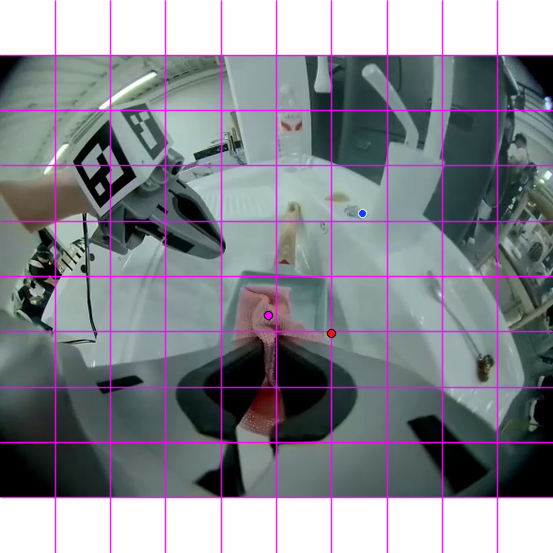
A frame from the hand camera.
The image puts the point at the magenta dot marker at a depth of 103mm.
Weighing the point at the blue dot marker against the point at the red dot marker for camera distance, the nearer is the point at the blue dot marker.
